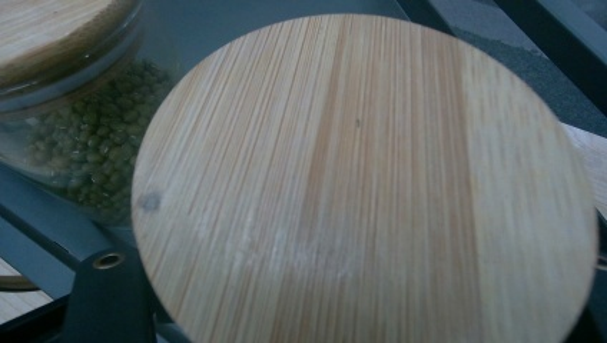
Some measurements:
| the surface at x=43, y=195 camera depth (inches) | 6 |
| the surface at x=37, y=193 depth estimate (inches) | 6 |
